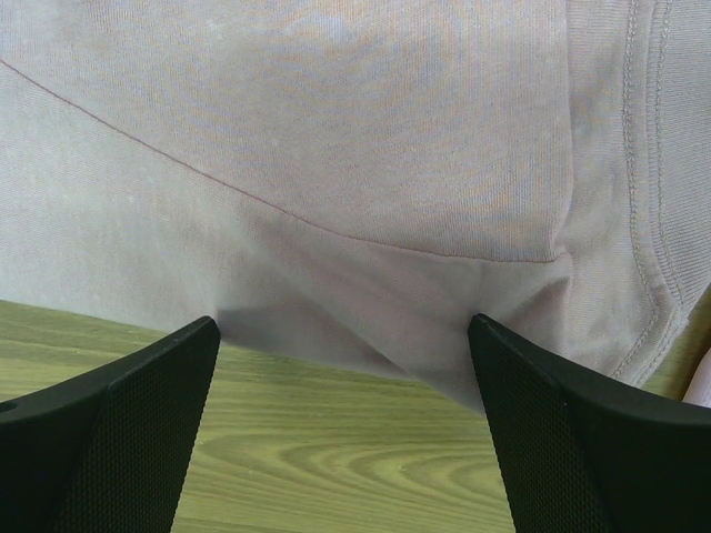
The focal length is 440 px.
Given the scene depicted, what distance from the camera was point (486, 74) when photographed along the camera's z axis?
0.411 ft

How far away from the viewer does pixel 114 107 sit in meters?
0.139

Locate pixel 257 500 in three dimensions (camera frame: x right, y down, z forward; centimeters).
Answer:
(-4.5, 10.3, 19.2)

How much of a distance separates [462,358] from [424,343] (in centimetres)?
1.5

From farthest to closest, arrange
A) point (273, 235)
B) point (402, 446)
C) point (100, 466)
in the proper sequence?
1. point (402, 446)
2. point (273, 235)
3. point (100, 466)

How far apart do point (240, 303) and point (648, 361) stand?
142 millimetres

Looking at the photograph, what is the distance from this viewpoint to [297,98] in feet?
0.436

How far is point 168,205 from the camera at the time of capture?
14.7cm

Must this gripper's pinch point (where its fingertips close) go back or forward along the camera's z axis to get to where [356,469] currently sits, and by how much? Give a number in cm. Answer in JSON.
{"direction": "forward", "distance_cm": 3.1}

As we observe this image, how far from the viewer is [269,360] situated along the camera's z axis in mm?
167

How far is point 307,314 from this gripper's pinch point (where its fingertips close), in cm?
1.4

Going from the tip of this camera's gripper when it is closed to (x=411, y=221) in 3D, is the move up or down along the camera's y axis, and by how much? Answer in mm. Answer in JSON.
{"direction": "up", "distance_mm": 35}

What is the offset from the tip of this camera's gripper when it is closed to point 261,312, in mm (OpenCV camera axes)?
(-29, -4, 8)

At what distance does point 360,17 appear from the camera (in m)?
0.123

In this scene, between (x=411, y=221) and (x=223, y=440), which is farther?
(x=223, y=440)

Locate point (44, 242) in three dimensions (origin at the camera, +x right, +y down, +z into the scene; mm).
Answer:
(-113, -9, 155)

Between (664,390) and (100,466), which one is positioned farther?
(664,390)

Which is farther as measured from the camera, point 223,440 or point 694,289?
point 223,440

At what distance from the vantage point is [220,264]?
0.493 ft

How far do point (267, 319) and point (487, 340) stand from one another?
0.077 meters

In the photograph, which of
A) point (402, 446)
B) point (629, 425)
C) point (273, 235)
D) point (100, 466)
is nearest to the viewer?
point (629, 425)

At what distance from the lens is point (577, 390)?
0.083 meters

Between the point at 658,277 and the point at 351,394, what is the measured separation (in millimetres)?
112

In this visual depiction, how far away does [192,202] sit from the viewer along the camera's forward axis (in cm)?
14.6

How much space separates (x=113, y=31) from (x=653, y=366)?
0.674 ft

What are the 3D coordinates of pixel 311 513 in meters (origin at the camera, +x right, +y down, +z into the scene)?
(-0.021, 0.108, 0.191)

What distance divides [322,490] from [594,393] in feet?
0.461
